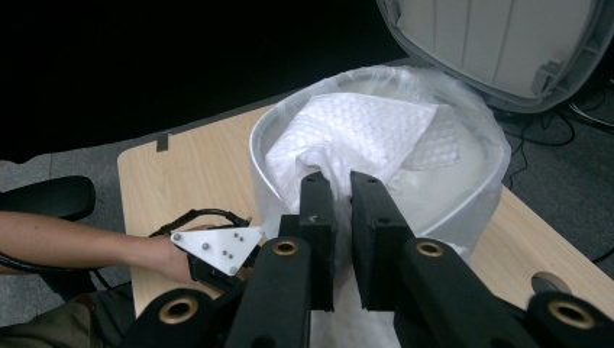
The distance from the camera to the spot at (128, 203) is 0.528 meters.
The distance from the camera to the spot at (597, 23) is 0.171 meters.
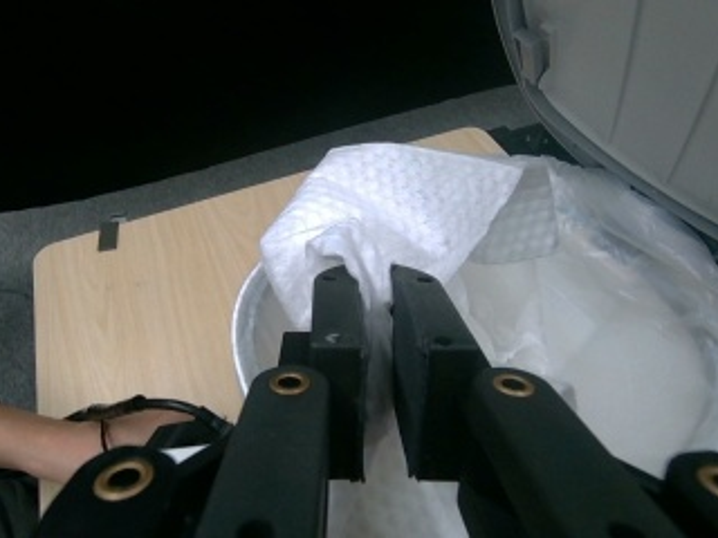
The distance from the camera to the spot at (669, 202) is 0.234 meters.
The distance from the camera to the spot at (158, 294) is 0.507 meters.
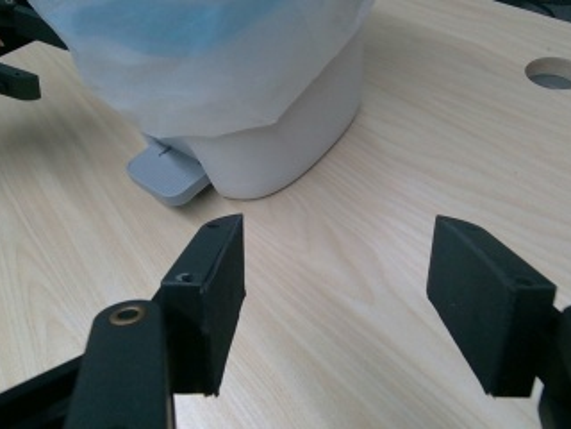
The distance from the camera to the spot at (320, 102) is 0.277 meters.
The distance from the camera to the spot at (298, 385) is 0.221 meters.
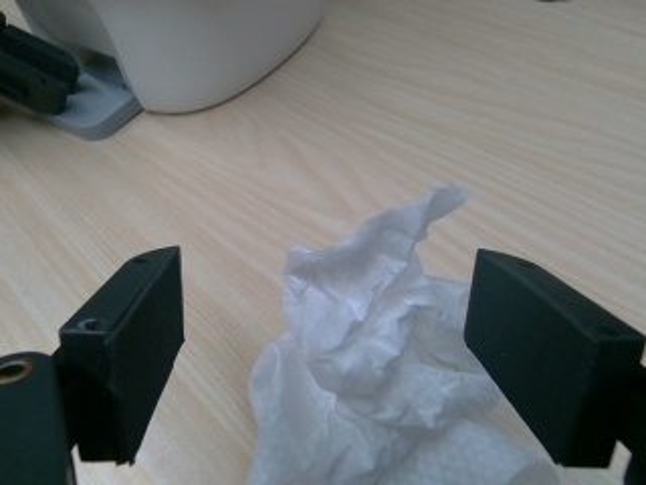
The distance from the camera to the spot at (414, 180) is 0.224 meters.
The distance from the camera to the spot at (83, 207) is 0.211 meters.
